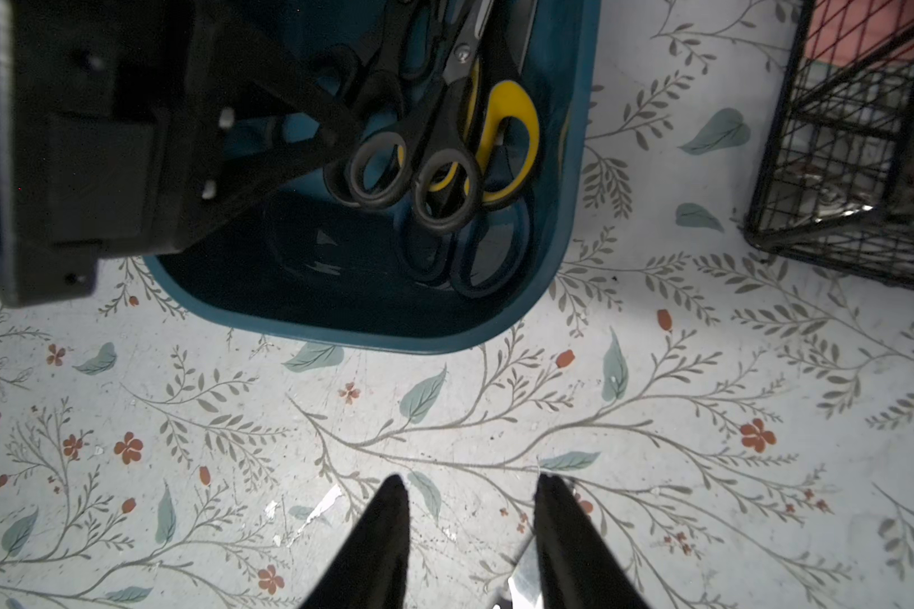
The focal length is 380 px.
**Question:** Need depth of the scissors located at (427, 140) from the camera. No need to be exact. Answer in a sentence.
**Answer:** From the viewpoint of this photo, the scissors located at (427, 140) is 6 in away.

**Question:** For the next grasp on the scissors located at (427, 140), shift left or shift right? Answer in a sentence.
**Answer:** Horizontally, the scissors located at (427, 140) is offset from the gripper to the left.

**Question:** Which vertical adjustment, up or down in the camera picture, aims the jaws straight at the scissors located at (427, 140)? Answer in a sentence.
**Answer:** To face the scissors located at (427, 140) head-on, the arm should shift in its camera frame up.

